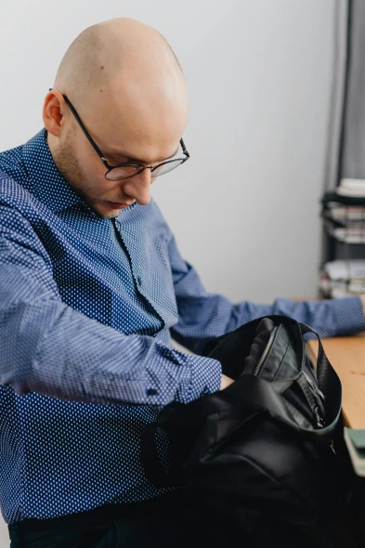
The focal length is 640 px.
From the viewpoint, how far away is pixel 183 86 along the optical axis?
107 centimetres

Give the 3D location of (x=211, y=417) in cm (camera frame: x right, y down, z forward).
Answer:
(4, 19, 86)

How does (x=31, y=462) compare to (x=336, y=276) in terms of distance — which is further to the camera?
(x=336, y=276)

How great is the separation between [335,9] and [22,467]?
52.0 inches

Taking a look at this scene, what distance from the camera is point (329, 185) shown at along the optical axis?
1704 millimetres

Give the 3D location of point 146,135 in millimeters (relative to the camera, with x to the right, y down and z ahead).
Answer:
(-57, -220, 1012)

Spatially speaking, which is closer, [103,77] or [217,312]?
[103,77]

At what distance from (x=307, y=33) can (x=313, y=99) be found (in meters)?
0.18

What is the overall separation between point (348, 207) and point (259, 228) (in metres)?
0.33

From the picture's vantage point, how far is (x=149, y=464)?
3.32 feet

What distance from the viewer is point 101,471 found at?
106 centimetres

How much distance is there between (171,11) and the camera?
1708 millimetres

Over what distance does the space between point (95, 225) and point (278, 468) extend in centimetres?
55

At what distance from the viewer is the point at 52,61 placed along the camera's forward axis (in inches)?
68.0

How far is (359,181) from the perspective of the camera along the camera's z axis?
1603 mm

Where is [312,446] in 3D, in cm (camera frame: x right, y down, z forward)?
(17, 23, 85)

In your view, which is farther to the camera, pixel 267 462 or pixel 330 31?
pixel 330 31

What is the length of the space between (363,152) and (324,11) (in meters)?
0.40

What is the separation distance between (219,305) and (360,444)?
0.75m

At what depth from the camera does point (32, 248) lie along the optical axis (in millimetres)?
1007

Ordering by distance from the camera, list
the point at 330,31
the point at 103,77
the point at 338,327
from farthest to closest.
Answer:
1. the point at 330,31
2. the point at 338,327
3. the point at 103,77

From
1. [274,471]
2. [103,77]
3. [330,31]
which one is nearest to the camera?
[274,471]

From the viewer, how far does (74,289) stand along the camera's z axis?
3.64ft
